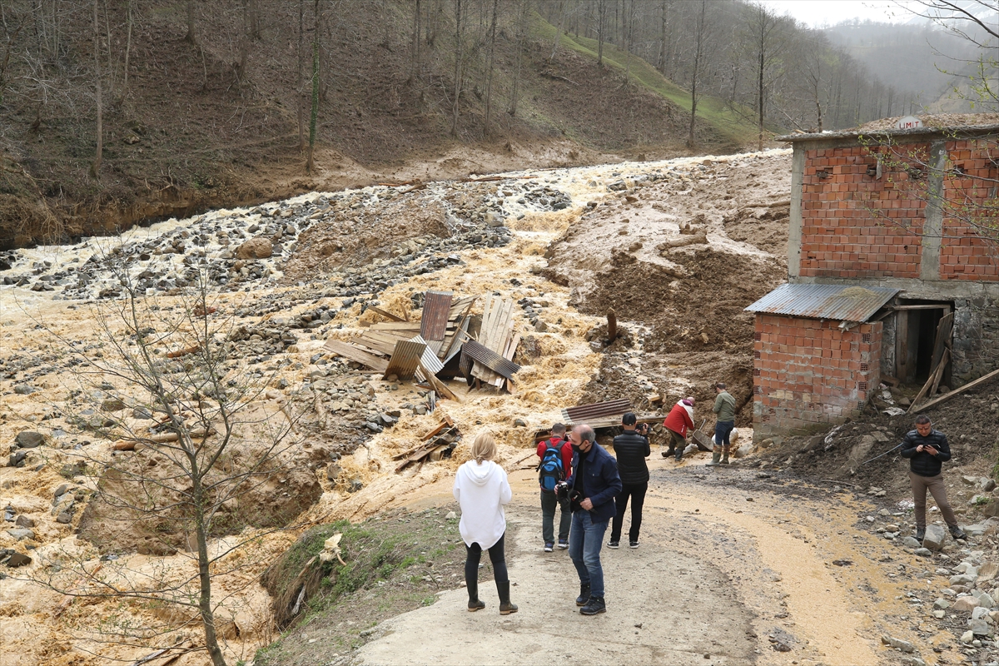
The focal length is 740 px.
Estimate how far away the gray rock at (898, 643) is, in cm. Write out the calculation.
Endpoints: (881, 639), (915, 649)
Physical size: about 26.4 cm
Size in the image = sqrt((915 - 881)^2 + (649 - 639)^2) = 35 px
Depth = focal length * physical size / size in the image = 740 * 26.4 / 35 = 558.2 cm
